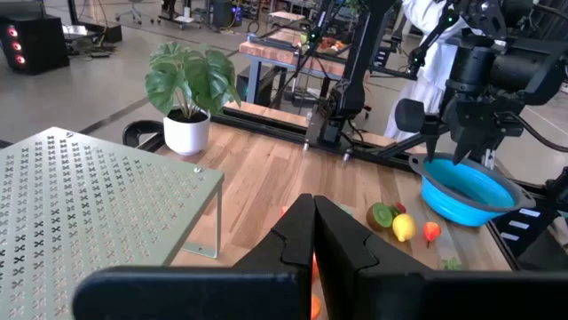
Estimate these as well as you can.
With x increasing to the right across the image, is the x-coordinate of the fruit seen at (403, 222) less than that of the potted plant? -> no
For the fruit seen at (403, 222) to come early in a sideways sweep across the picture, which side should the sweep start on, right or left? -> right
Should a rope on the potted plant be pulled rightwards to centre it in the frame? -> yes
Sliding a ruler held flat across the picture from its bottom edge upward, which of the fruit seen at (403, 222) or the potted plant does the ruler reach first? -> the fruit
